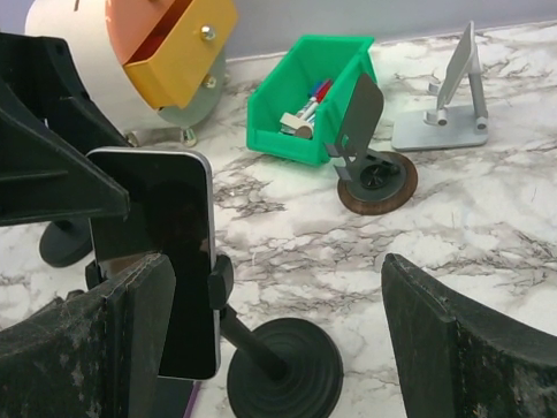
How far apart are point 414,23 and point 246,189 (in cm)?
36.2

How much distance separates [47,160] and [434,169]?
40.6 centimetres

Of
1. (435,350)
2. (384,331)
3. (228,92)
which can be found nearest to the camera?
(435,350)

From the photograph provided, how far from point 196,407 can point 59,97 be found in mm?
315

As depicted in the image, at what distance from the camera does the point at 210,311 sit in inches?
10.36

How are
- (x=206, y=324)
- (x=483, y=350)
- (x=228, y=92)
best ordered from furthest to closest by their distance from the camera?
(x=228, y=92) > (x=206, y=324) > (x=483, y=350)

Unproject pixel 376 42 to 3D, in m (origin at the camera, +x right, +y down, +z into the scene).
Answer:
(0.156, -0.265, 0.709)

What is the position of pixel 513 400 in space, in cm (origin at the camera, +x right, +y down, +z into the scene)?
(3.1, 2.5, 5.8)

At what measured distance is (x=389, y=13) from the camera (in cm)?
67.3

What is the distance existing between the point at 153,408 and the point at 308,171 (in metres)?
0.325

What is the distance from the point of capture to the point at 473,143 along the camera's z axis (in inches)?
19.85

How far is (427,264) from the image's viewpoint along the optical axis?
44.3 cm

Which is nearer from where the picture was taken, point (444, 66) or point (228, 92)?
point (444, 66)

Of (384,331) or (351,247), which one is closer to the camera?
(384,331)

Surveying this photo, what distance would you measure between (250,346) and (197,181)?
172 mm

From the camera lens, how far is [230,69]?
82.1cm

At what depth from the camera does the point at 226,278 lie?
262 millimetres

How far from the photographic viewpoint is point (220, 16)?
0.669 metres

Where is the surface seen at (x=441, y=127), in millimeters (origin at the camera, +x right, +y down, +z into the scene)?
(196, -98, 536)

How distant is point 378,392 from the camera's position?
38.8 centimetres

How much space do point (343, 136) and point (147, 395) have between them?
412mm

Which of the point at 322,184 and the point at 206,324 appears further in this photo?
the point at 322,184

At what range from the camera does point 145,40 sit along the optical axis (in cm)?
60.3
